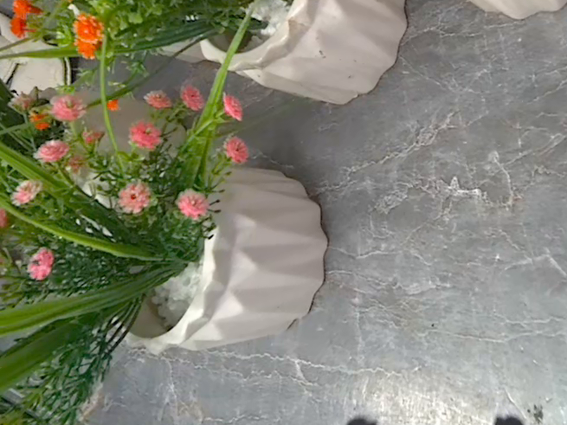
### Distance of pixel 495,80 from camera < 180 mm?
No.

### Distance of pixel 44,162 from the lens?
Approx. 237 mm.

### I'd like to know the distance between pixel 495,80 and pixel 126,8.
Approx. 170 mm.

